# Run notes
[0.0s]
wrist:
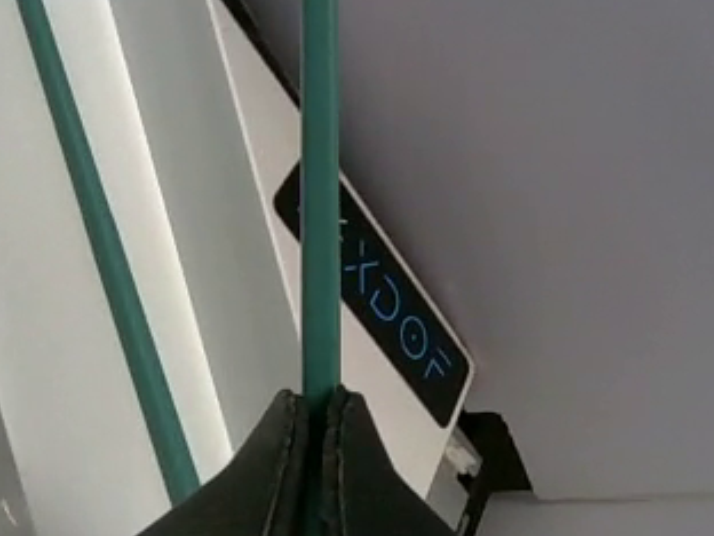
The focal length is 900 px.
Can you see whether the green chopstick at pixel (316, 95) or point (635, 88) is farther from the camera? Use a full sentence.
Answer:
When the green chopstick at pixel (316, 95) and point (635, 88) are compared by camera distance, the farther is point (635, 88).
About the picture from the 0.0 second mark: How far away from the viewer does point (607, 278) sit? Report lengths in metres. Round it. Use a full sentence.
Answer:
The estimated depth of point (607, 278) from the camera is 0.30 m.
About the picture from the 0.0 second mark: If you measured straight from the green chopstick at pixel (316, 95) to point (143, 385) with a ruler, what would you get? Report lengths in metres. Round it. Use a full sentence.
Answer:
Point (143, 385) lies at a distance from the green chopstick at pixel (316, 95) of about 0.11 m.
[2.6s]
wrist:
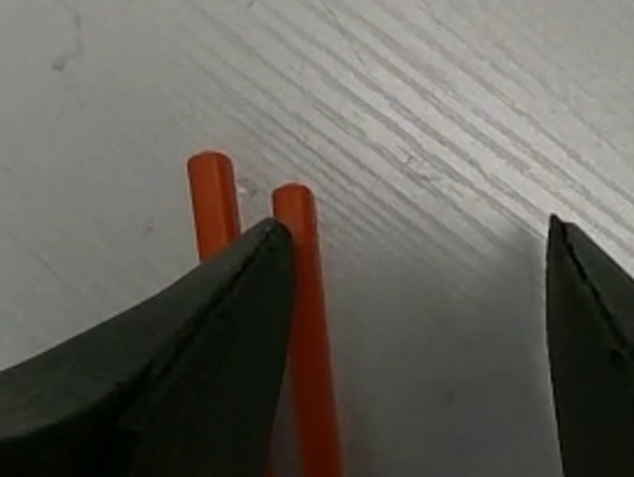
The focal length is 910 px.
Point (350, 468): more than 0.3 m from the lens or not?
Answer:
no
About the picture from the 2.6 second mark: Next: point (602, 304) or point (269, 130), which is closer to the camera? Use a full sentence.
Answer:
Between point (269, 130) and point (602, 304), the nearer to the camera turns out to be point (602, 304).
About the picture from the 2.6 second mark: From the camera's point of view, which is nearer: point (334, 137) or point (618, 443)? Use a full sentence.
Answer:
From the camera's viewpoint, the closer of point (334, 137) and point (618, 443) is point (618, 443).
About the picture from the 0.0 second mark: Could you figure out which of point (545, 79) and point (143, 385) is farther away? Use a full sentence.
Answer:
Comparing point (143, 385) and point (545, 79), the more distant object is point (545, 79).
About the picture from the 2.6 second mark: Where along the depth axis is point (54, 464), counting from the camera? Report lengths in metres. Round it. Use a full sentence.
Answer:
The z-distance from the camera to point (54, 464) is 0.07 m.
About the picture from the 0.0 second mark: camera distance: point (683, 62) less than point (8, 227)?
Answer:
no
